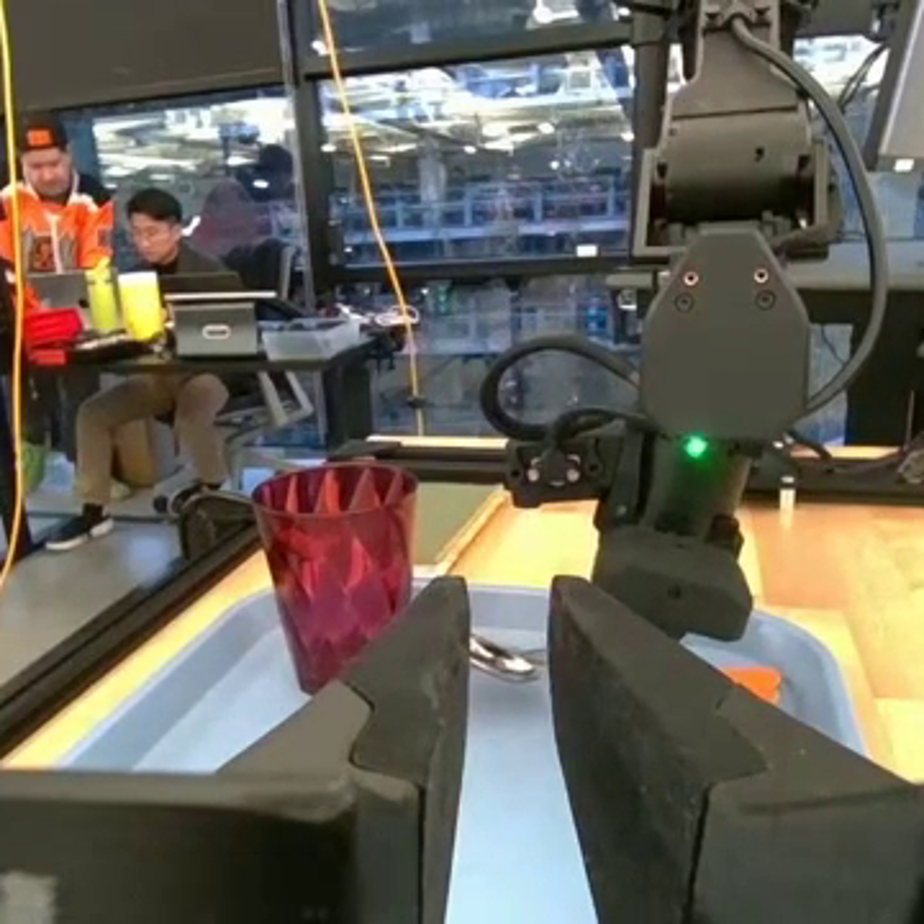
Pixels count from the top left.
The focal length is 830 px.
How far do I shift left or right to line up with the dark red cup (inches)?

left by 1.9 inches

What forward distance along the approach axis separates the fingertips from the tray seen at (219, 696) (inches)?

11.4 inches

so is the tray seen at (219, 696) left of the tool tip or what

yep

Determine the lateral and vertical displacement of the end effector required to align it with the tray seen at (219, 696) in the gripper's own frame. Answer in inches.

left by 5.0 inches and down by 8.6 inches

